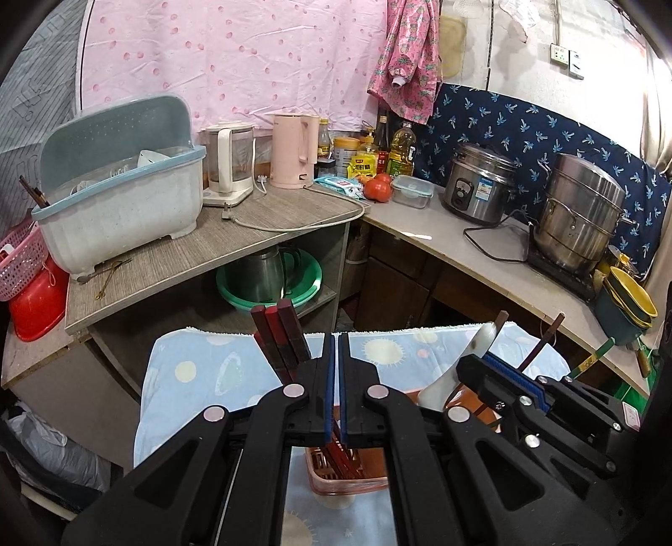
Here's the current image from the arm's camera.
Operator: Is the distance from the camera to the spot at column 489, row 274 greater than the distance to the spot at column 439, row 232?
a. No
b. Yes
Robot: a. No
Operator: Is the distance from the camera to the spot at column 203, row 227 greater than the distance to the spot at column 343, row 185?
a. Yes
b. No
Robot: b. No
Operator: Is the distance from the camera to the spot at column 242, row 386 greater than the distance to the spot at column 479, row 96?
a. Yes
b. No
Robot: b. No
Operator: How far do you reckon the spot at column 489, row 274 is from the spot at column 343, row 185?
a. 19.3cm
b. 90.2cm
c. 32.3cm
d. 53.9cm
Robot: d. 53.9cm
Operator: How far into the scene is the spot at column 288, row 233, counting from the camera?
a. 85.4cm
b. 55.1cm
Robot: b. 55.1cm
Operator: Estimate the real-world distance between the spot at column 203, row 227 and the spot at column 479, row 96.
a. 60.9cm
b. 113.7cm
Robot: b. 113.7cm
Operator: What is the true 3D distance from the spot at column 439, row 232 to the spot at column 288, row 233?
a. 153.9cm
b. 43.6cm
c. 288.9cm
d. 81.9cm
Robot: b. 43.6cm
